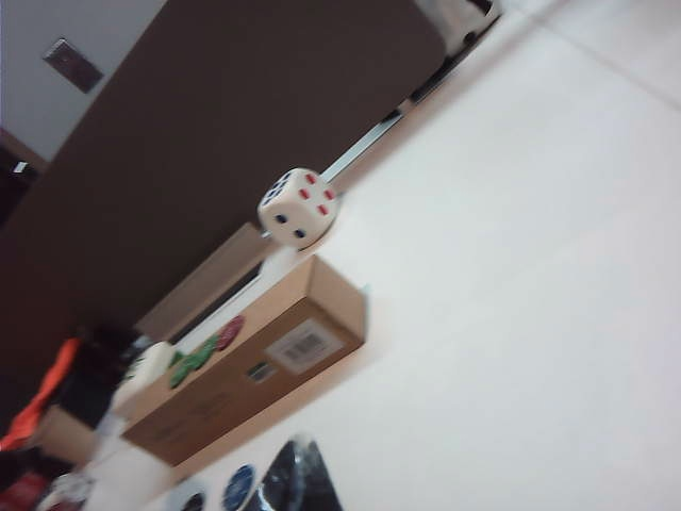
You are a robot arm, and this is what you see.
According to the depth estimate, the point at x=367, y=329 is 416 millimetres from the camera.
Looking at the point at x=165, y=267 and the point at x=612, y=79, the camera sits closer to the point at x=612, y=79.
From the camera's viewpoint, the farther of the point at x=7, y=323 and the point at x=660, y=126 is the point at x=7, y=323.
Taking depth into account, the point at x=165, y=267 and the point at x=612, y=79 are 789 millimetres apart.
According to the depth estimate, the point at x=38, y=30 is 2299 millimetres from the camera.
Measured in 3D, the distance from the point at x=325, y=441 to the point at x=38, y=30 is 2703 millimetres.
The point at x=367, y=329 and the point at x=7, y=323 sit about 957 millimetres from each other.
